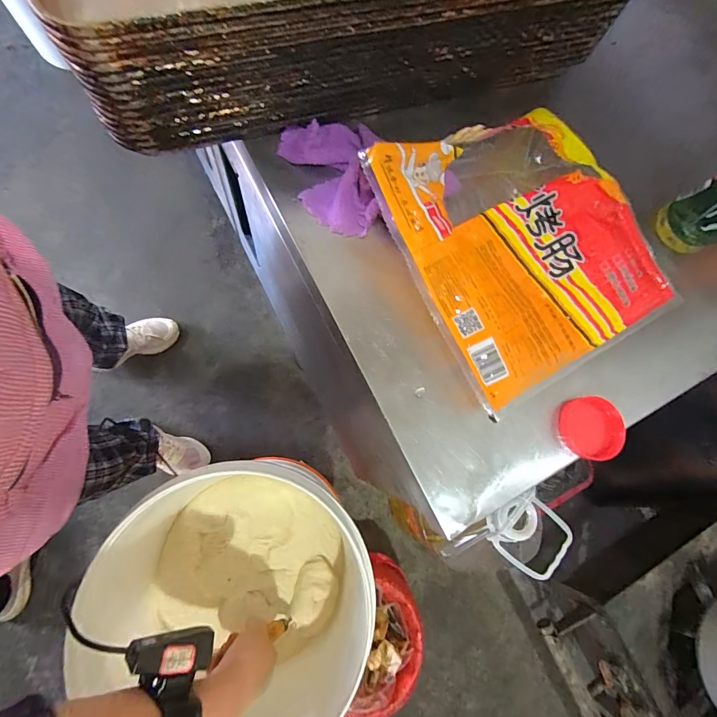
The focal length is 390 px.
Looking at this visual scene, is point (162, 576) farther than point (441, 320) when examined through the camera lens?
Yes

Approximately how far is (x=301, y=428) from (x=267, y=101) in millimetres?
918

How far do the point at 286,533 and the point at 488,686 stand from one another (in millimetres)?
903

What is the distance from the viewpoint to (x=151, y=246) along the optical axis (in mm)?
1236

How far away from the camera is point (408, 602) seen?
0.85 meters

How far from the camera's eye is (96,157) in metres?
1.25

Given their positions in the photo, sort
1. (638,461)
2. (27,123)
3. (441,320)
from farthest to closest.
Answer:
1. (27,123)
2. (638,461)
3. (441,320)

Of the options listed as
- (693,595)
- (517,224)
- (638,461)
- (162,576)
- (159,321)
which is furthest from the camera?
(159,321)

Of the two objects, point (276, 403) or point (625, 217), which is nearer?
point (625, 217)

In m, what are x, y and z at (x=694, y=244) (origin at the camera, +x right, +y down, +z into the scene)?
(0.410, -0.139, 0.476)

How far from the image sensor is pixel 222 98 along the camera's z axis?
1.229ft

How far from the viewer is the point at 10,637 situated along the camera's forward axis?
3.083 feet

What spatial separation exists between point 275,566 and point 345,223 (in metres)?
0.49

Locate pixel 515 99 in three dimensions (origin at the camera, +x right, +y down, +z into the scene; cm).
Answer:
(21.8, -36.0, 54.3)

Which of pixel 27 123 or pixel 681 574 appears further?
pixel 27 123

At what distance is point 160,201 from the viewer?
1262mm

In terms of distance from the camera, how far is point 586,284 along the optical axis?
427 millimetres

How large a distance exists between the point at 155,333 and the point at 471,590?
1154 mm

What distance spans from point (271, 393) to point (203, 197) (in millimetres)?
661

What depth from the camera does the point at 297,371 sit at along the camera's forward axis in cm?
120.0

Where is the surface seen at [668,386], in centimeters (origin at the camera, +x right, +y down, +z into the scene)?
(35.1, 3.1, 44.2)

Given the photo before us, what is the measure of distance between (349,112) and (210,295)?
898mm

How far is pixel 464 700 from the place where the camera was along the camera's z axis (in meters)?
1.05
